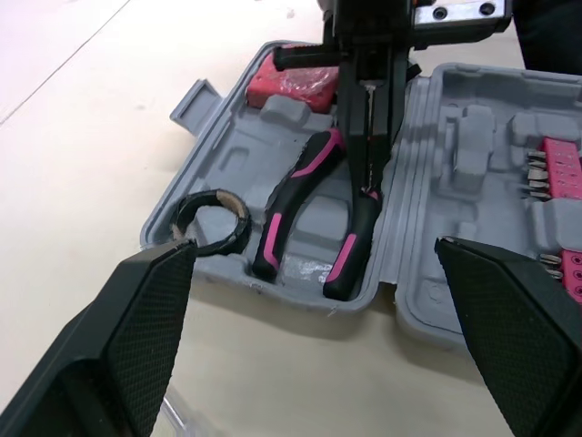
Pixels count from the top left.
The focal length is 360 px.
Query: Say which is more distant from the camera: the surface at (171,281) or the black tape roll seen at (215,221).
A. the black tape roll seen at (215,221)
B. the surface at (171,281)
Result: A
Query: From the camera, how far is the surface at (79,64)?
A. 17 cm
B. 33 cm
C. 9 cm
D. 65 cm
Result: B
Query: Please determine how far apart the black tape roll seen at (215,221) and the surface at (283,135) are.
A. 4 cm
B. 15 cm
C. 8 cm
D. 2 cm
Result: C
Query: Estimate the depth separation of the red block seen at (293,82) relative to the surface at (351,88).
A. 9 cm
B. 6 cm
Result: B
Query: Can you tell me whether the surface at (306,296) or the surface at (497,283) is closer to the camera?
A. the surface at (497,283)
B. the surface at (306,296)
Result: A
Query: The surface at (283,135) or the surface at (410,216): which one is farther away from the camera?
A. the surface at (283,135)
B. the surface at (410,216)
Result: A
Query: Work out how far the surface at (351,88) is from the red block seen at (293,82).
A. 3 cm
B. 7 cm
C. 5 cm
D. 12 cm
Result: B
